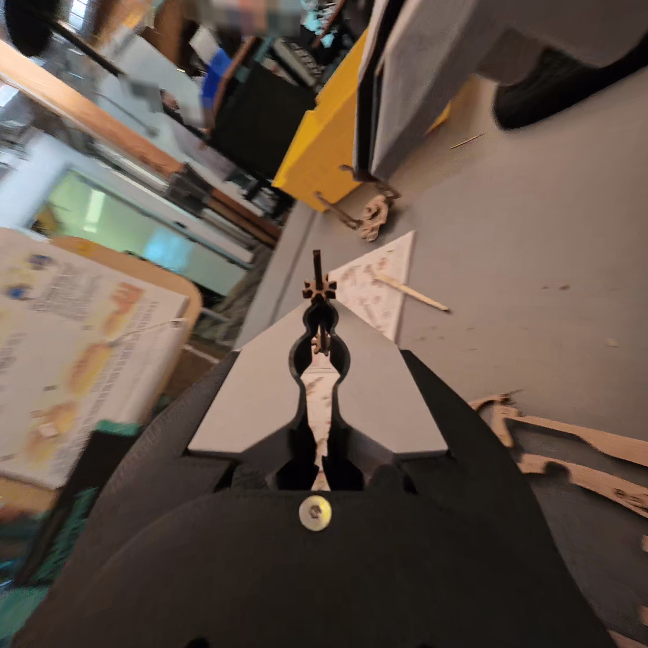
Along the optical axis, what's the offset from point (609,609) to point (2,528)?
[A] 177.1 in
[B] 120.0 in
[B]

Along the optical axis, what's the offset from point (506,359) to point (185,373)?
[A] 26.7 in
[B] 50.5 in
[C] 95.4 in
[C]

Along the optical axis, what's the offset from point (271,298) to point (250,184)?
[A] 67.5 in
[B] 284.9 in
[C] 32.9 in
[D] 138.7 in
[A]

